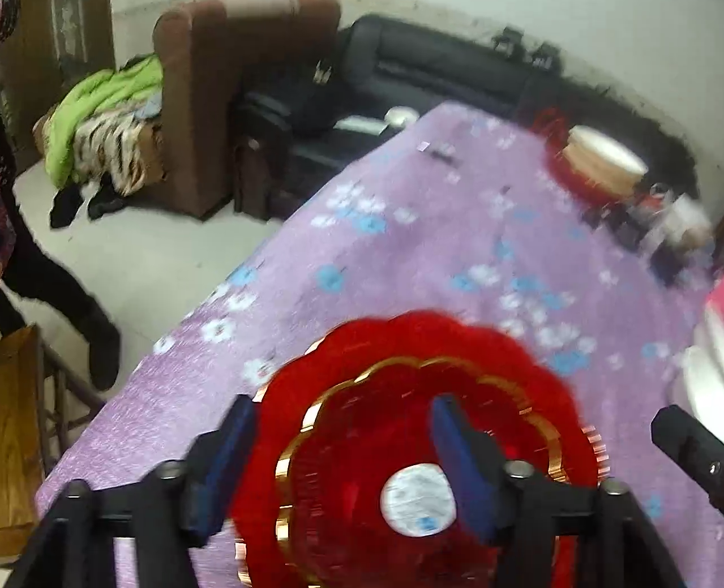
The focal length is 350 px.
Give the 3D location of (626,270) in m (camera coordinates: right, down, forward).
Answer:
(0.355, -0.035, 0.368)

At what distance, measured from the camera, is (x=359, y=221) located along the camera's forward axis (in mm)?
305

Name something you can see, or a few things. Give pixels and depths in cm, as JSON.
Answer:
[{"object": "table", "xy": [418, 255], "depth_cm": 29.4}]

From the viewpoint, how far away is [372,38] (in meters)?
1.238

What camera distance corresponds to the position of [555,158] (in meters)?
0.469

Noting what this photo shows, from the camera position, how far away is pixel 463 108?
63.1cm

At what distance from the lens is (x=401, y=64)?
125.8 centimetres

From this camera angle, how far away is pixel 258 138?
115.2cm

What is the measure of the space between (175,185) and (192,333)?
130.4 centimetres

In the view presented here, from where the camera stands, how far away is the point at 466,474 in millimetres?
80

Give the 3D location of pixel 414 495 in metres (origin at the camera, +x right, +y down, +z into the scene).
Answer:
(0.030, 0.110, 0.168)

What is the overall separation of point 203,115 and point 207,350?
115.4 centimetres

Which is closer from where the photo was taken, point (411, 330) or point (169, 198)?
point (411, 330)

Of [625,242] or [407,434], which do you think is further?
[625,242]

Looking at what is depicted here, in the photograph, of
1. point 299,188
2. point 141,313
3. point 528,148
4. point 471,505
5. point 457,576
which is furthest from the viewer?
point 299,188

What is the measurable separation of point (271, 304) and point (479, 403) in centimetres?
14.7

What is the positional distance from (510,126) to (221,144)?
1040 millimetres

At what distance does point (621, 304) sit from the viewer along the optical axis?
0.317 m
